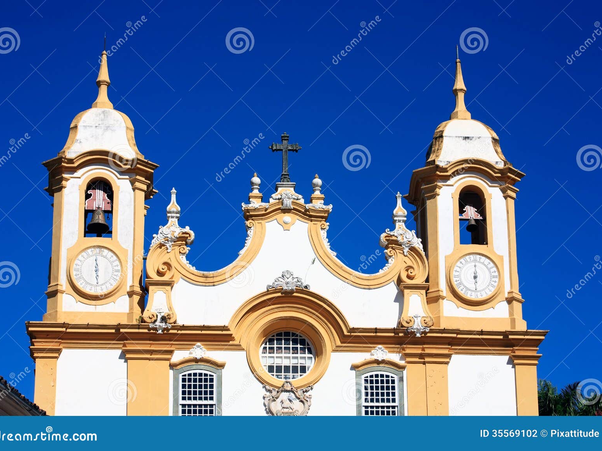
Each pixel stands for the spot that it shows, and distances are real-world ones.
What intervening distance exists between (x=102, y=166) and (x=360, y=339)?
351 inches

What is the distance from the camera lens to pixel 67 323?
35800 mm

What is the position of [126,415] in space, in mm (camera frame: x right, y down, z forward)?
(-4552, 4970, 34679)

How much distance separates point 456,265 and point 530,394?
4.25 meters

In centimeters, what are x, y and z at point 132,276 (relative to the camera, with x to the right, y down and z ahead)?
(-471, 142, 3712)

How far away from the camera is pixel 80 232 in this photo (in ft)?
123

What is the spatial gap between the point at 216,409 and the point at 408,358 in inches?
215

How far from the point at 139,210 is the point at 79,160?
2230 mm

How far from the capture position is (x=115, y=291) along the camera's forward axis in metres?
36.9

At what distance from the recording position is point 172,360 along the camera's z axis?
118ft

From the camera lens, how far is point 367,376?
3619 cm

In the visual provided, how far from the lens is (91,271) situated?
3702 centimetres

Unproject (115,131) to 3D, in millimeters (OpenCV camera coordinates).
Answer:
(-5383, -2737, 38427)

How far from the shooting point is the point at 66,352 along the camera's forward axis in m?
35.8

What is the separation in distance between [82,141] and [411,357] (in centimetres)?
1129

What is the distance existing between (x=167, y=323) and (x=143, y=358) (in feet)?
3.72

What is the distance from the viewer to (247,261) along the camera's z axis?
3697cm

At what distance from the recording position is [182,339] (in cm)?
3596
